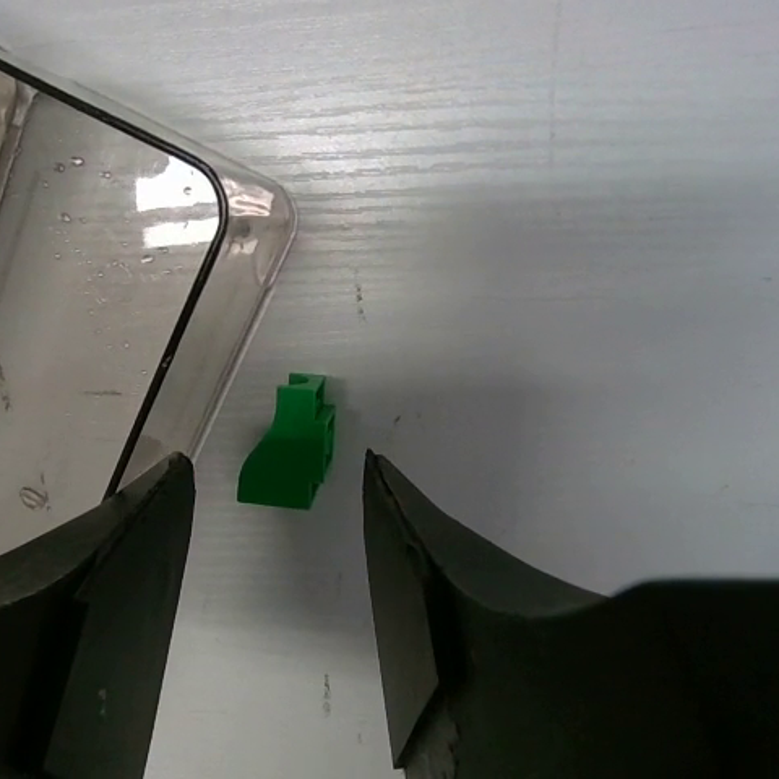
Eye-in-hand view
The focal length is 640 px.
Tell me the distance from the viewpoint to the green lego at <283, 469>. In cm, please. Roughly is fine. 16
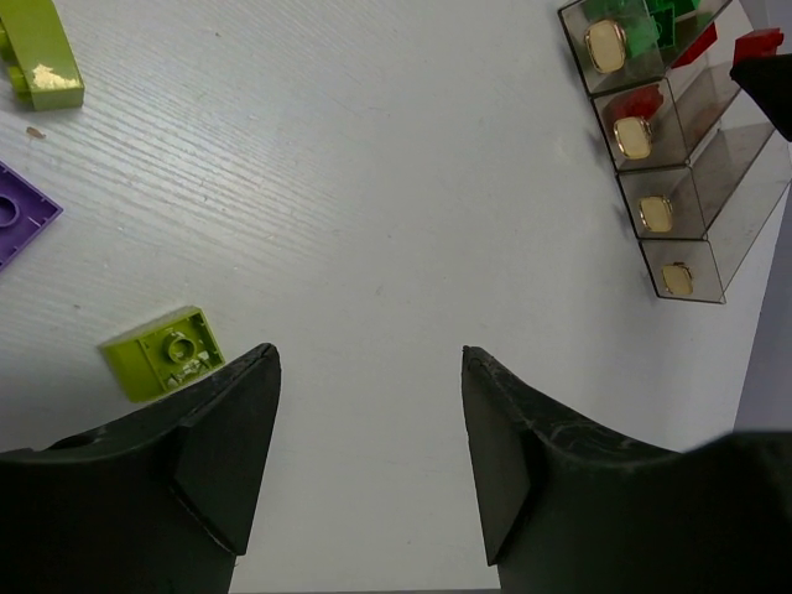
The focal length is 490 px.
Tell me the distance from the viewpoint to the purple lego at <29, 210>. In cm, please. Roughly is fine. 20
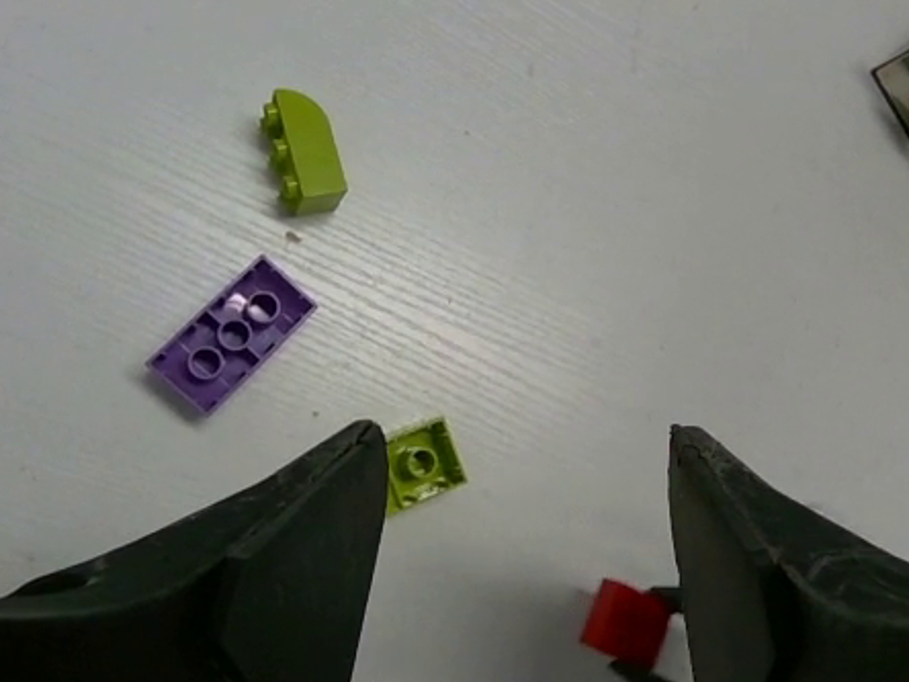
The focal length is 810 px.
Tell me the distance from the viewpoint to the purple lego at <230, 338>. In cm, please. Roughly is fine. 33
